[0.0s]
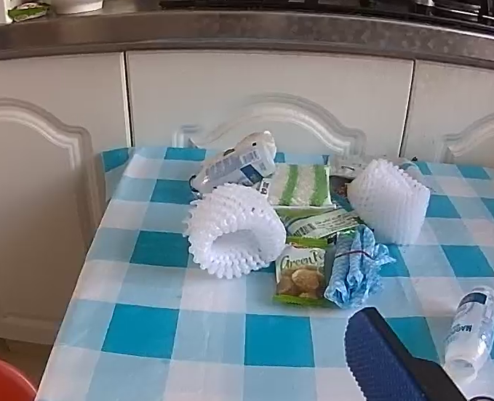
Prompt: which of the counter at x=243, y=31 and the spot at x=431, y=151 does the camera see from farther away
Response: spot at x=431, y=151

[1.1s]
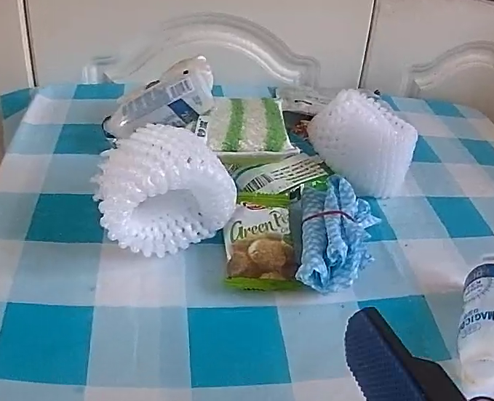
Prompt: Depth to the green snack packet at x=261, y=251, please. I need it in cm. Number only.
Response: 29.0

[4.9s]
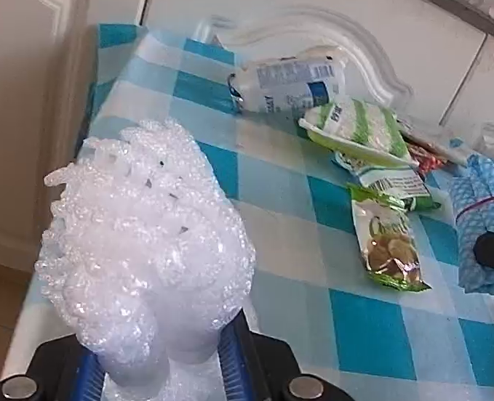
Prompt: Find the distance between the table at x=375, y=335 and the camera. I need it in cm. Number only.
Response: 24.5

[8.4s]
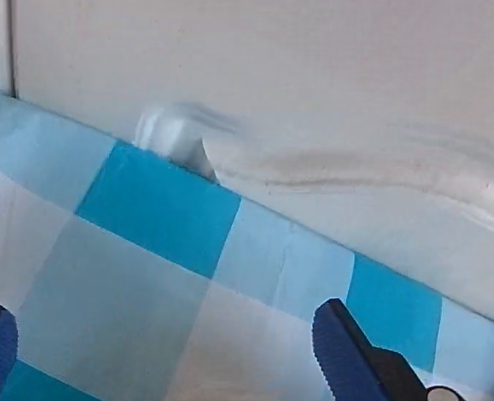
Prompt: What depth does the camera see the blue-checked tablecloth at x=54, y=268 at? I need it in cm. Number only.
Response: 14.1

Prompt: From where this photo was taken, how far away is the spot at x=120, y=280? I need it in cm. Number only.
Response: 14.9

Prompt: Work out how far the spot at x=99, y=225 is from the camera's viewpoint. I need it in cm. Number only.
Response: 15.5

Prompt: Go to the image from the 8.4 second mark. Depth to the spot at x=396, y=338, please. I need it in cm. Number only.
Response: 18.3

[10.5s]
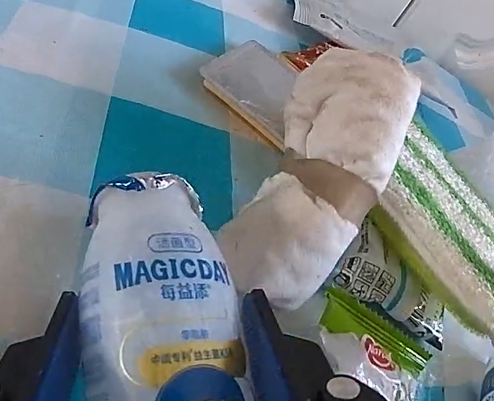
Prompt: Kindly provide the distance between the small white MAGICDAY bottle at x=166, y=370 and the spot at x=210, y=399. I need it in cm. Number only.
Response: 1.2

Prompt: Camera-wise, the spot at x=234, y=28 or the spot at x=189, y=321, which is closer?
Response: spot at x=189, y=321

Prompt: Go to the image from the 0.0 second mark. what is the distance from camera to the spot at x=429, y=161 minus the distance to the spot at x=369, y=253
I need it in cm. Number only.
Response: 26.4

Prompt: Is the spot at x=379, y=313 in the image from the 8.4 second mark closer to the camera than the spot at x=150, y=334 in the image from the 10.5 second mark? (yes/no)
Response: no

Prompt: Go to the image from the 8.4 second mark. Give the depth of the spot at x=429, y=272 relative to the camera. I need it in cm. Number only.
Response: 19.8

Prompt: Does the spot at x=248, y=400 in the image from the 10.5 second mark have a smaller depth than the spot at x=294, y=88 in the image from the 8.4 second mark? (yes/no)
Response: yes

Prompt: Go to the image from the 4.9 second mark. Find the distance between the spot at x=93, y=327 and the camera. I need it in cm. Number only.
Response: 9.0

